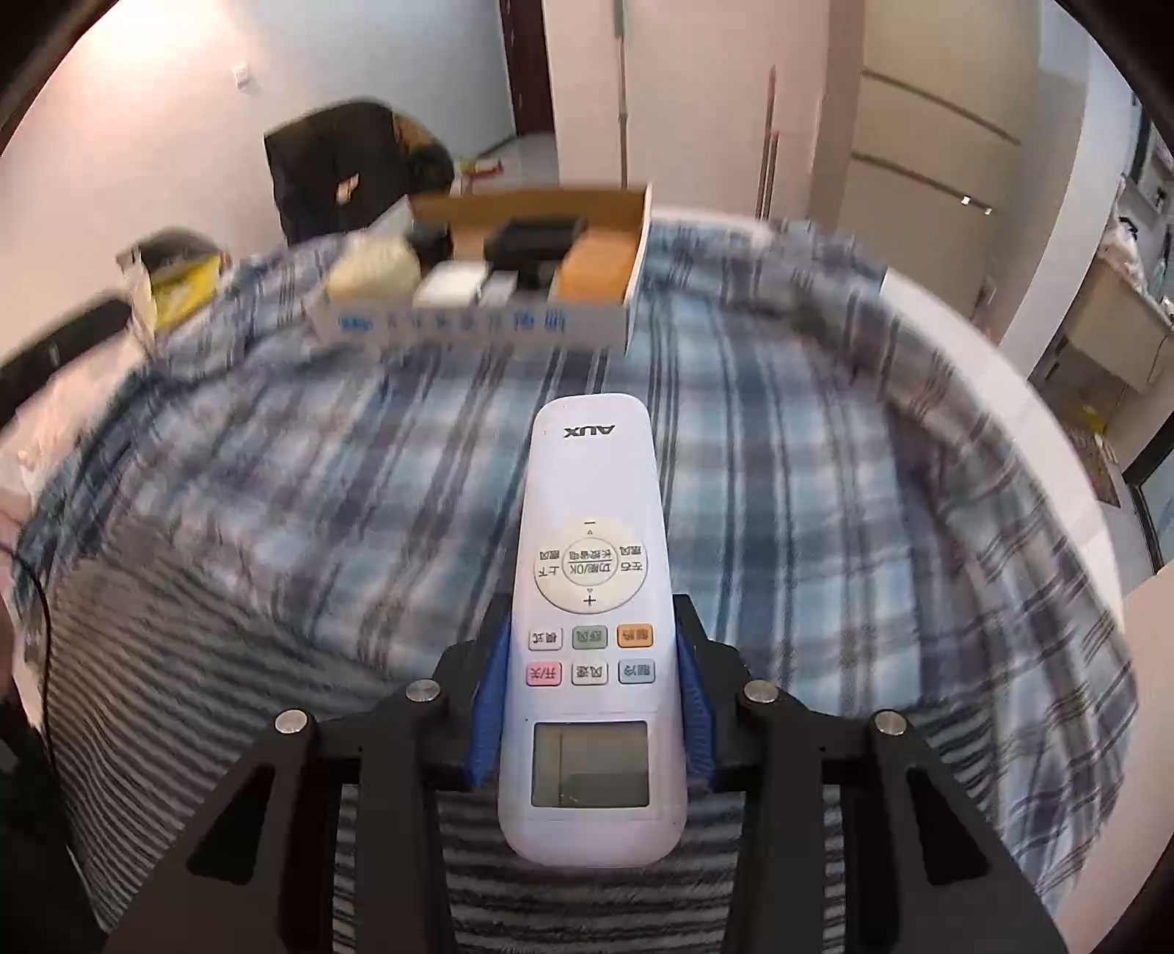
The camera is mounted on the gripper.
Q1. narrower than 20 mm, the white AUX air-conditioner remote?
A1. No.

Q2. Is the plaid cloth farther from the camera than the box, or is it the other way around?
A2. Checking the plaid cloth against the box, the farther from the camera turns out to be the box.

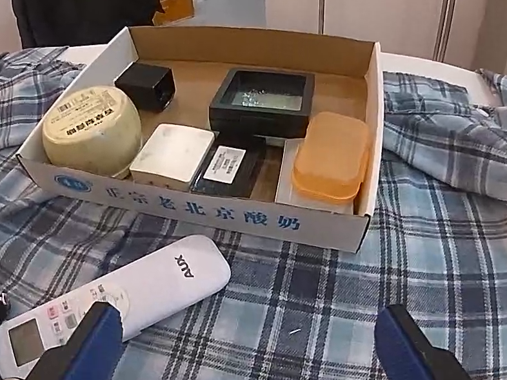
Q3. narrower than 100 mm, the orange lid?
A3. Yes.

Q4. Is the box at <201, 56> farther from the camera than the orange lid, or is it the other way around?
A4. Checking the box at <201, 56> against the orange lid, the farther from the camera turns out to be the box.

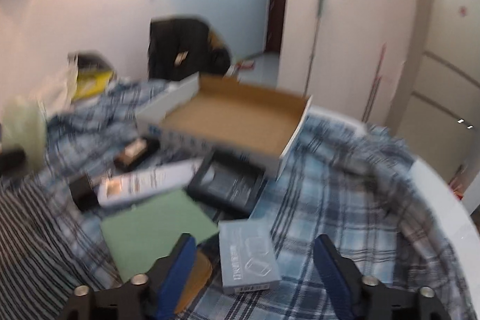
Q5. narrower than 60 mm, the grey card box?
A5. Yes.

